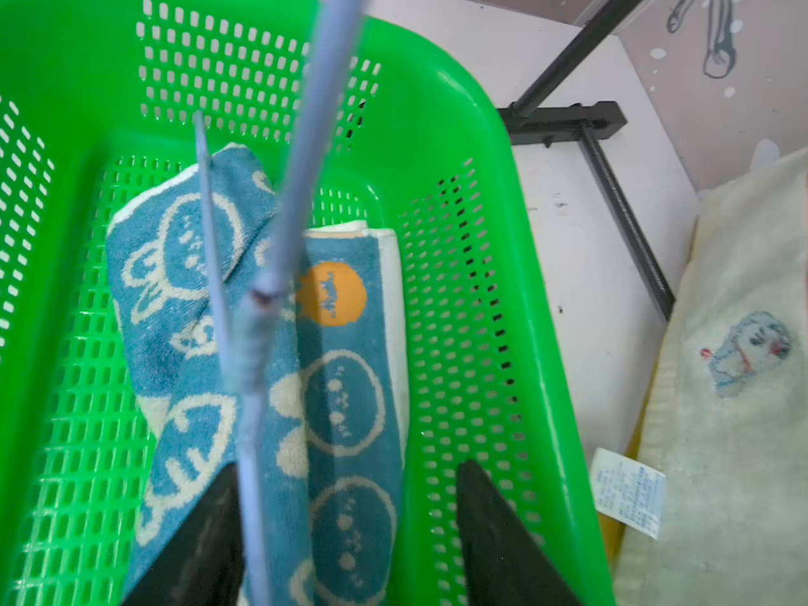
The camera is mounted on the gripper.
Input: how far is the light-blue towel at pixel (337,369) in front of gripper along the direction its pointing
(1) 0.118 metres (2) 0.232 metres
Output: 1
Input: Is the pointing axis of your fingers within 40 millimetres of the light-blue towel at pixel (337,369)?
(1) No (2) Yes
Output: 1
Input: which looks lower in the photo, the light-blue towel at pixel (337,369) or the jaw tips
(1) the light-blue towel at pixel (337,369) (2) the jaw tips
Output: 2
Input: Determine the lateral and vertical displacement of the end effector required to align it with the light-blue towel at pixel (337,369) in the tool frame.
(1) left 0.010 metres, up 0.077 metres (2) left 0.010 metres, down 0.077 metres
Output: 2
